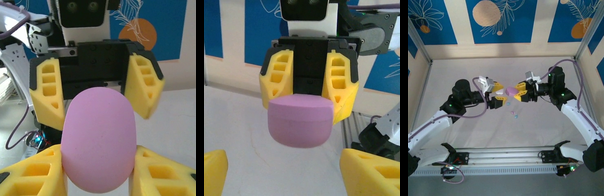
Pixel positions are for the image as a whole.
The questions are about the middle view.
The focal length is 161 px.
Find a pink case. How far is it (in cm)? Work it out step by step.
Location: (299, 124)
Edges: (268, 121), (332, 121)
Apparent size = 332 − 268 = 64 px
Actual size ≈ 3.5 cm
Distance from the camera = focal length × actual size ÷ apparent size = 161 × 3.5 ÷ 64 = 8.8 cm
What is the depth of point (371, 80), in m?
0.651
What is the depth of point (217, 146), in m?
0.487
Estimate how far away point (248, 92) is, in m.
0.810
